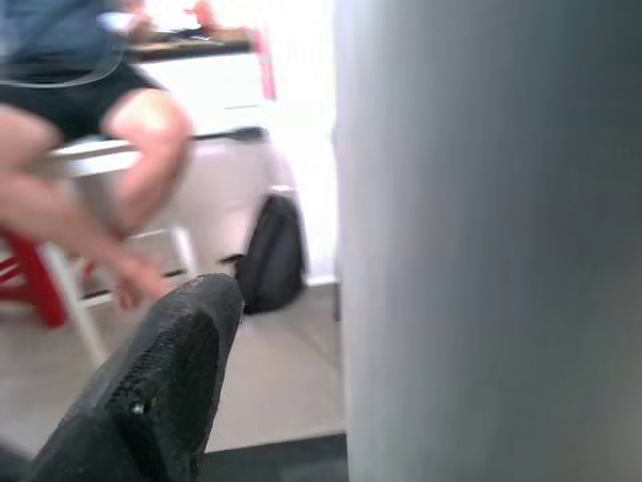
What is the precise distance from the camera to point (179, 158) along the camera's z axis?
0.94 metres

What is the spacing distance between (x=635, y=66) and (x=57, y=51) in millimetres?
1071

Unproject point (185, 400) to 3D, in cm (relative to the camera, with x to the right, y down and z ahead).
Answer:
(-2.3, 2.8, 6.8)

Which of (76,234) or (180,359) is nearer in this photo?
(180,359)

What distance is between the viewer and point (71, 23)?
86.8cm

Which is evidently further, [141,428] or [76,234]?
[76,234]

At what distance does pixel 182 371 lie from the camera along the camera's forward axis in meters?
0.07

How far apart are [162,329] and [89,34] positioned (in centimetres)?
104.2

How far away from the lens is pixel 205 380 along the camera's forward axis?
74mm

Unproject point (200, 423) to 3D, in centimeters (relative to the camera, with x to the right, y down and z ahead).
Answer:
(-2.2, 3.3, 7.1)

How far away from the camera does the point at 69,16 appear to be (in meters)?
0.87

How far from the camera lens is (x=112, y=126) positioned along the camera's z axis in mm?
878

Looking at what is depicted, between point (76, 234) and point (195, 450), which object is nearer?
point (195, 450)

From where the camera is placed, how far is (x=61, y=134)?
2.847 ft

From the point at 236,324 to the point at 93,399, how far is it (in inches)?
1.43

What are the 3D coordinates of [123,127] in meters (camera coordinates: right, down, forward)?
(-0.433, -0.241, 0.881)

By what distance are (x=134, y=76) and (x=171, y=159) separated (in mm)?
198

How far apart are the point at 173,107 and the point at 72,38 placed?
0.804ft

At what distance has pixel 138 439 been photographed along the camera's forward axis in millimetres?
60

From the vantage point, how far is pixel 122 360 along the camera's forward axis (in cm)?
6.6
